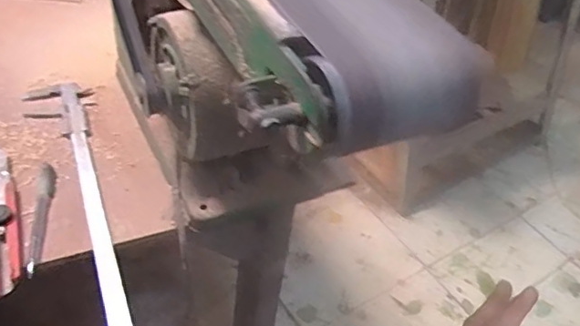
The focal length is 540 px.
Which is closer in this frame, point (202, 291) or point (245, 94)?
point (245, 94)

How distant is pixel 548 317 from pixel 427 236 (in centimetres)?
37.2

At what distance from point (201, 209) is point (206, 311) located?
824mm

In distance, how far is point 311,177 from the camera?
614 millimetres

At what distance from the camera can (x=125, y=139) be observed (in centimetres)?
64.4

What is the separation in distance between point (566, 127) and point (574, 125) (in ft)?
0.126

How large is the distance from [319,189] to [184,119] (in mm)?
183

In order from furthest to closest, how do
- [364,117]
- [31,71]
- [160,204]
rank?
[31,71], [160,204], [364,117]

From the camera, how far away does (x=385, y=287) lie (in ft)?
4.568

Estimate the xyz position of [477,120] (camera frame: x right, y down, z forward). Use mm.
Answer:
(557, -125, 1617)

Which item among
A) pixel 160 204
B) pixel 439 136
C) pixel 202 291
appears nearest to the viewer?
pixel 160 204

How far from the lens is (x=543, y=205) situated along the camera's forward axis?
1661 mm

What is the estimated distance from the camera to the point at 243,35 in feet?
1.237

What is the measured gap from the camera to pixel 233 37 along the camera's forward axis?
39.3 cm

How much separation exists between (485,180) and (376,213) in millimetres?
376

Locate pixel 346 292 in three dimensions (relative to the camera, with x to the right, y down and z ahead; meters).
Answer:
(0.147, 0.335, 1.381)

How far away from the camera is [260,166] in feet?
1.894

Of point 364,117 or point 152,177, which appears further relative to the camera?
point 152,177

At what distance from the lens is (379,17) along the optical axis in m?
0.360

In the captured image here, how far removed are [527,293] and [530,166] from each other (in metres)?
1.450

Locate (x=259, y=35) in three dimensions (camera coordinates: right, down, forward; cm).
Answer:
(-1.9, -8.2, 35.3)

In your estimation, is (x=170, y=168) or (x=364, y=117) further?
(x=170, y=168)

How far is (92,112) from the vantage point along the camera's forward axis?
0.665 meters
